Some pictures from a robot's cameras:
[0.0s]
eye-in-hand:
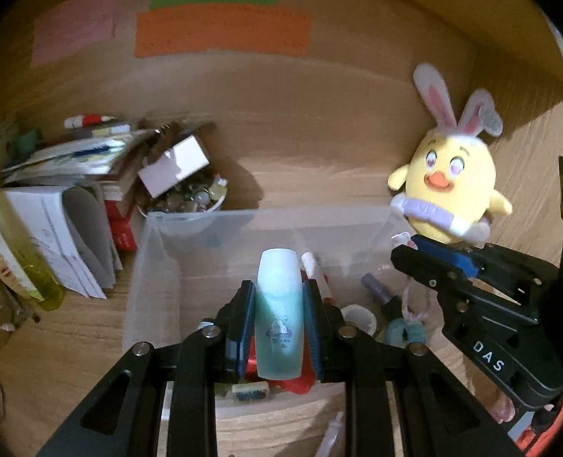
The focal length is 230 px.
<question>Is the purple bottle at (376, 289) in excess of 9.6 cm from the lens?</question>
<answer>yes</answer>
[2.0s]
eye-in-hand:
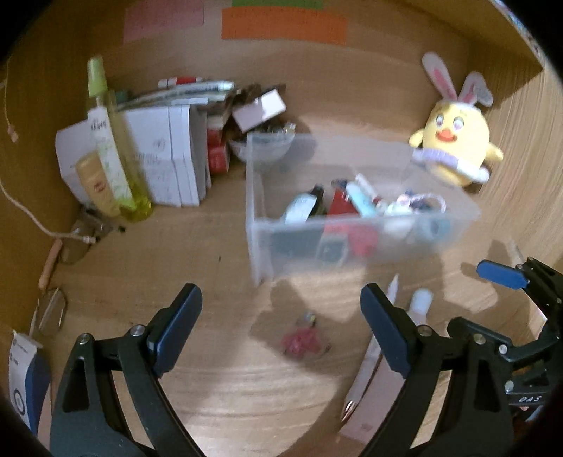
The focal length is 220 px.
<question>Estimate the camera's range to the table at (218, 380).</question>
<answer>approximately 12.9 cm</answer>
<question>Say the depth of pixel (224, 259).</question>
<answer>approximately 21.1 cm</answer>
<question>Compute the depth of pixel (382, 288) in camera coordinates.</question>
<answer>approximately 19.2 cm</answer>
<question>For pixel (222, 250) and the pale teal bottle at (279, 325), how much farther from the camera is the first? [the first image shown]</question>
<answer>approximately 12.3 cm</answer>
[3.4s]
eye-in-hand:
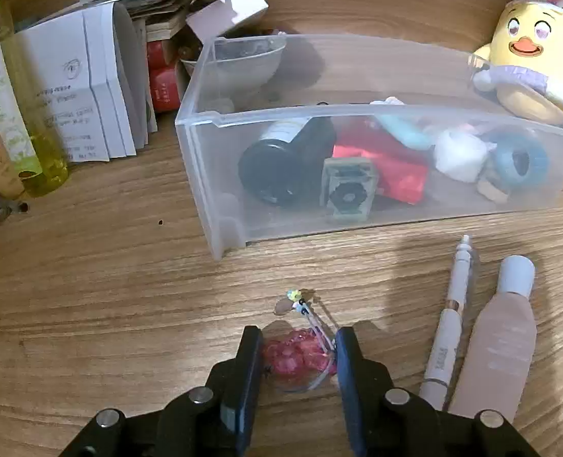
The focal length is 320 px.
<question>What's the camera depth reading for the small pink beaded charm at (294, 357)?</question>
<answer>approximately 12.0 cm</answer>
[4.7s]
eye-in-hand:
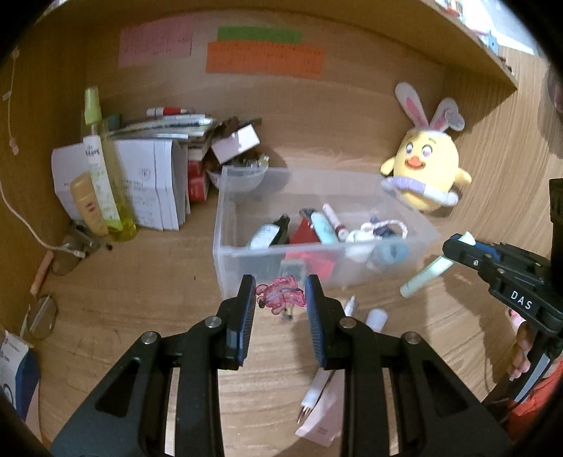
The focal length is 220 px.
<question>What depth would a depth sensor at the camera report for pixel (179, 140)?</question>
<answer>approximately 23.3 cm</answer>
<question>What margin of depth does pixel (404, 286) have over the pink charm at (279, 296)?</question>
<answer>approximately 11.0 cm</answer>
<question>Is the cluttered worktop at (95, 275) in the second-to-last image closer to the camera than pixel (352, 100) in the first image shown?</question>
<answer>yes</answer>
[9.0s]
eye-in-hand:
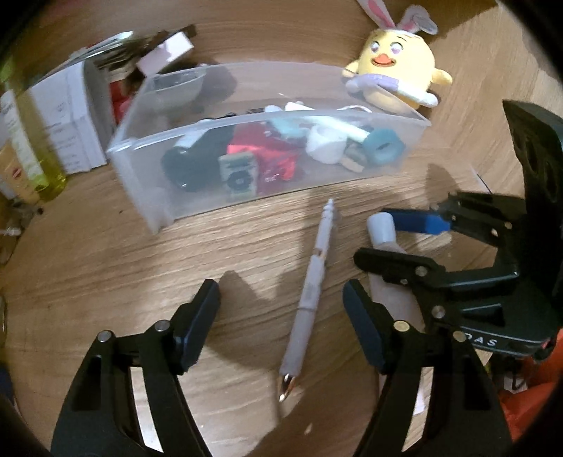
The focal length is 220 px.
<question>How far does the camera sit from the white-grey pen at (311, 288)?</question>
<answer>approximately 12.1 cm</answer>
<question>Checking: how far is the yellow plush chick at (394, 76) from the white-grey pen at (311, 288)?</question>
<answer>approximately 35.2 cm</answer>
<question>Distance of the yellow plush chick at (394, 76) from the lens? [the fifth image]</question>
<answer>approximately 25.2 cm</answer>
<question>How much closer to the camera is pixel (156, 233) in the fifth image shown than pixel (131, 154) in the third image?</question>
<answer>9.1 cm</answer>
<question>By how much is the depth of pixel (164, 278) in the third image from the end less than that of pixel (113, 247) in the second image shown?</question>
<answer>5.7 cm</answer>
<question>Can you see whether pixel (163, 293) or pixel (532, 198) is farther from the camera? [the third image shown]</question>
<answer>pixel (532, 198)</answer>
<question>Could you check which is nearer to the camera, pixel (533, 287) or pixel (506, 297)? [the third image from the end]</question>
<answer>pixel (506, 297)</answer>
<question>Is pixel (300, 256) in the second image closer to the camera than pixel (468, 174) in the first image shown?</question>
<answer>yes</answer>
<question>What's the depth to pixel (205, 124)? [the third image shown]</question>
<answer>approximately 10.6 cm</answer>
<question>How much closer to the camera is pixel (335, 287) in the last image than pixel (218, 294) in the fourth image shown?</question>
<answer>8.4 cm</answer>
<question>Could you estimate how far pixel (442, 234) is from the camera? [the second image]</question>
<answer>approximately 18.8 cm</answer>
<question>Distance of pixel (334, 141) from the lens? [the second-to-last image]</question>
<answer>approximately 41.6 cm</answer>
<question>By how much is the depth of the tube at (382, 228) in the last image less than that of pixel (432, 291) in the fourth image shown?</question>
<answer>9.8 cm</answer>
